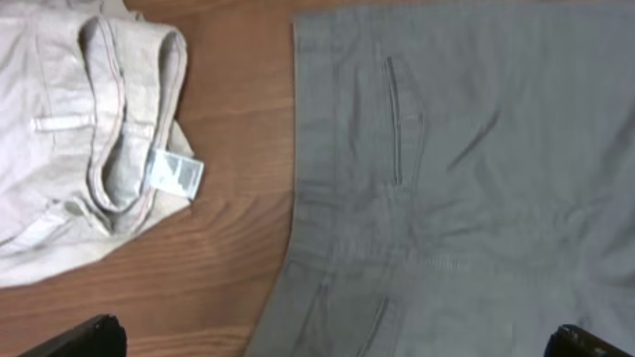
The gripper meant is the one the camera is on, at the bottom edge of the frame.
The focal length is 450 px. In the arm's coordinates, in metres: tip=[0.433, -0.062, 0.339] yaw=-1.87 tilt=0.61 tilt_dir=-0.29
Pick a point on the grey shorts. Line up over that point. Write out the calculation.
Grey shorts: at (535, 148)
Going straight down, the gripper lands at: (339, 271)
Gap right in the picture: about 0.198 m
Gap up in the picture: about 0.124 m
Picture right, in the arm's axes = (cos(yaw), sin(yaw)) = (cos(-1.87), sin(-1.87)) = (-0.295, -0.956)
Picture up, in the arm's axes = (-sin(yaw), cos(yaw)) = (0.956, -0.295)
Move = gap right * picture right + gap up * picture up = 0.198 * (-0.295, -0.956) + 0.124 * (0.956, -0.295) = (0.060, -0.226) m
New position = tip + move = (0.433, -0.062) + (0.060, -0.226) = (0.493, -0.288) m
Length of the move = sqrt(0.060^2 + (-0.226)^2) = 0.234 m
Already lined up (within 0.02 m)? 0.234 >= 0.02, so no
